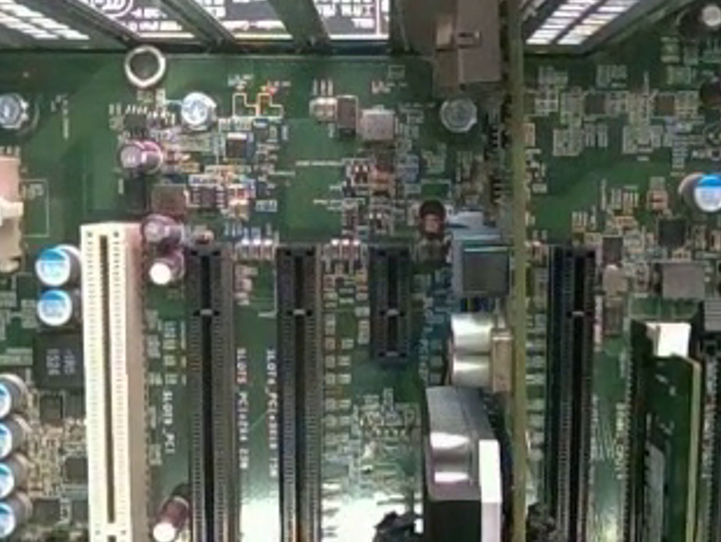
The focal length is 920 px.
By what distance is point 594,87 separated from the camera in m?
0.205

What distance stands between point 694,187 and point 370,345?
8.1 cm

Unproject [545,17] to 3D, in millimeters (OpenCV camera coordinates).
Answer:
(33, -45, 160)

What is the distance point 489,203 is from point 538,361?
38mm

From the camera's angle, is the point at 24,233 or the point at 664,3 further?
the point at 24,233

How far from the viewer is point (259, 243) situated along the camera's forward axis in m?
0.210

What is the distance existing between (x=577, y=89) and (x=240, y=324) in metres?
0.093

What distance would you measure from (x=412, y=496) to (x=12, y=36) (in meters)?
0.132

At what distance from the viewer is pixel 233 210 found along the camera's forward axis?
210 millimetres

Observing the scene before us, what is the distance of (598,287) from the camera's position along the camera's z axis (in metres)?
0.208

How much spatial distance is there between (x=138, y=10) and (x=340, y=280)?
74mm

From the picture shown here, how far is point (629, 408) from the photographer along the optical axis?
0.210 m

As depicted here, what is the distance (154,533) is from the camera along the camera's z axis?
0.209 m

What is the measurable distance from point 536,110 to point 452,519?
0.111 meters

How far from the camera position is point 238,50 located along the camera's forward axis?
20.5cm

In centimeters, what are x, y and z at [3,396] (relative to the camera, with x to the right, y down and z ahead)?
(-7.9, 2.8, 20.9)

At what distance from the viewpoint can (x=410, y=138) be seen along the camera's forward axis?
207 mm

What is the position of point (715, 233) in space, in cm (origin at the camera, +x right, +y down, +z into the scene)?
(8.2, -0.9, 20.6)

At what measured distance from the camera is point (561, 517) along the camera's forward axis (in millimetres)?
211

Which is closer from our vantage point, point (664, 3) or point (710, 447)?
point (664, 3)

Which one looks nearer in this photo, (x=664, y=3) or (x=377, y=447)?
(x=664, y=3)
